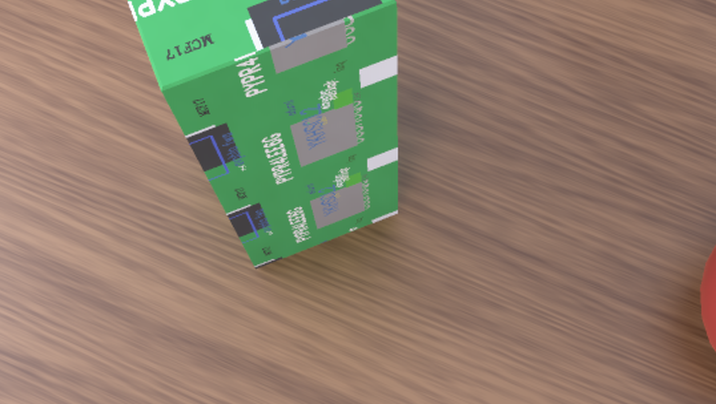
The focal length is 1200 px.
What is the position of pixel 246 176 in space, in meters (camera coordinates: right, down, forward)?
(-0.037, -0.009, 0.403)

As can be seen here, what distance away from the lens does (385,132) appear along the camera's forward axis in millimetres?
416

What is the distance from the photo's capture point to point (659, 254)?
20.43 inches

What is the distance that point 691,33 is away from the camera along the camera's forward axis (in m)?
0.546

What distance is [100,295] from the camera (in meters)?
0.522

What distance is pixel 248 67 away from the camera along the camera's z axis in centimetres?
32.1

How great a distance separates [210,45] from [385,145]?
12.6 centimetres

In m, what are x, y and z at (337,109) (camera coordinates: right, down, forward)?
(-0.006, -0.029, 0.377)

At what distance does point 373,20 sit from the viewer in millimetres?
324

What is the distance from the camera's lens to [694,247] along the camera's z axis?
0.519 m

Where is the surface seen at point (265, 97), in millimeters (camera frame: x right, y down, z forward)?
(-27, -30, 345)

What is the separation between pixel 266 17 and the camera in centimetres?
31.8

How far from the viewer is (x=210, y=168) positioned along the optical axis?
383 mm
